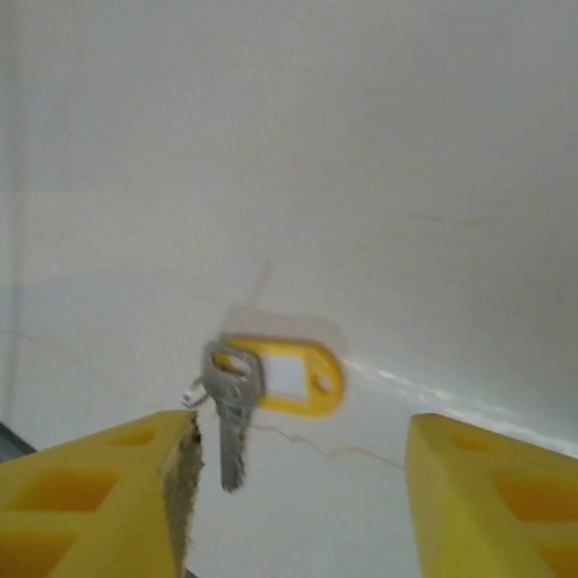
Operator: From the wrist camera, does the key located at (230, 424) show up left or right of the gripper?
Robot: left
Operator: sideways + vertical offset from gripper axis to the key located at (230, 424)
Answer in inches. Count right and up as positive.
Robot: (-0.9, -2.4)
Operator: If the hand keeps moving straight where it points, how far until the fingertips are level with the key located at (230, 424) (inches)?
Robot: 2.5
